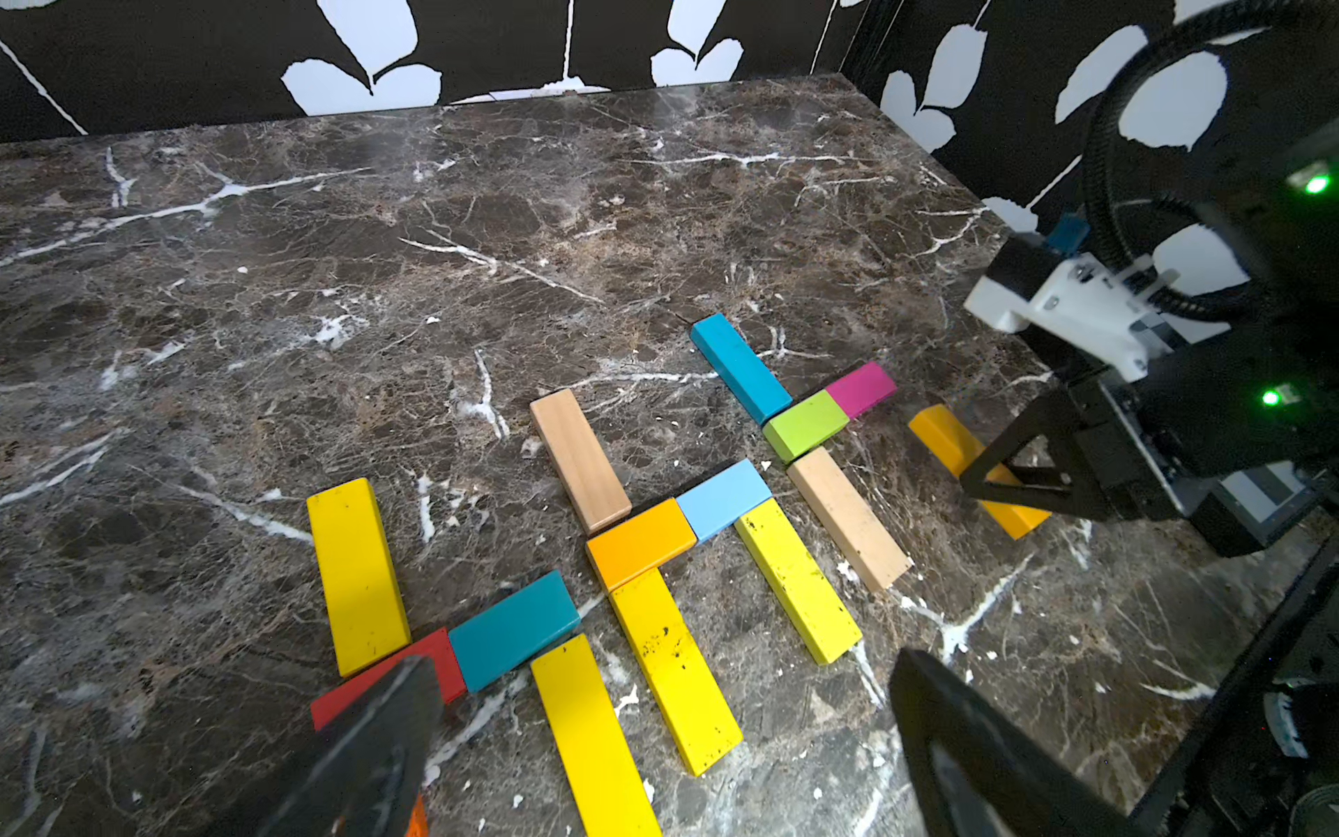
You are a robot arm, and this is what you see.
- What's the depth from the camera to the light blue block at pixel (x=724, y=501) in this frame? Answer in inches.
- 11.8 in
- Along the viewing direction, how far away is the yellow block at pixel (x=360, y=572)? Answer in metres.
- 0.239 m
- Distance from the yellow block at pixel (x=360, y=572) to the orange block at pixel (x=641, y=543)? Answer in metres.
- 0.146 m
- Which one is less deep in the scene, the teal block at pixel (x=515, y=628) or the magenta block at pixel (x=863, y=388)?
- The teal block
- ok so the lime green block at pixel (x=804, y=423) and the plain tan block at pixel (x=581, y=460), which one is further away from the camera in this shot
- The lime green block
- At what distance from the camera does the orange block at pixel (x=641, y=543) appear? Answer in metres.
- 0.273 m
